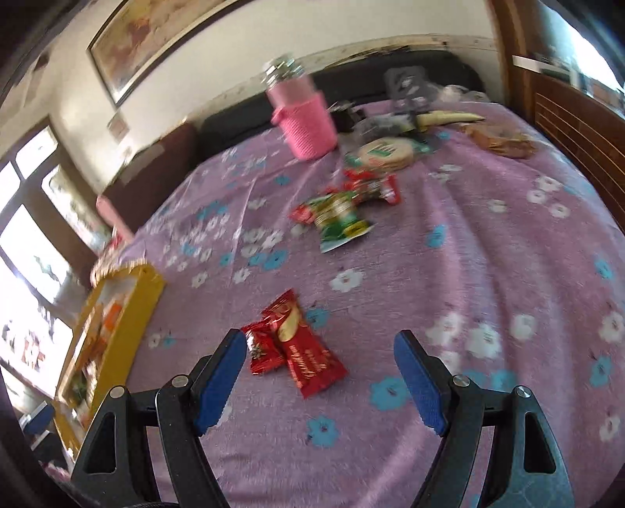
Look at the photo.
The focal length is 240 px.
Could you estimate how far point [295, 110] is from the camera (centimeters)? 30.3
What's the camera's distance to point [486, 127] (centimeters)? 23.3
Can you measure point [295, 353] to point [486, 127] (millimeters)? 368
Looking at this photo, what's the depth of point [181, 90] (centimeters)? 127.2
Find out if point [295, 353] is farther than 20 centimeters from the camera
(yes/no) No.
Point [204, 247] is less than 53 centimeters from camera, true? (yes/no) Yes.
